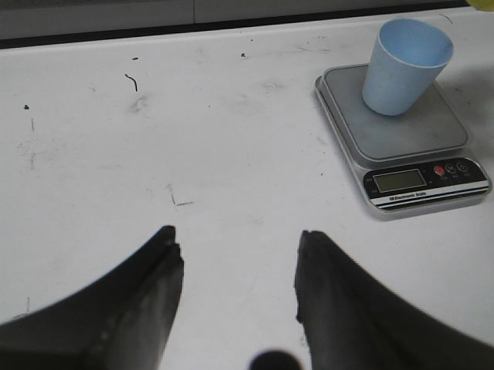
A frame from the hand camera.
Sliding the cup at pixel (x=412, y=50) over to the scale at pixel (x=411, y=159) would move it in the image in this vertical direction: down.
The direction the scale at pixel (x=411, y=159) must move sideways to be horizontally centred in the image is left.
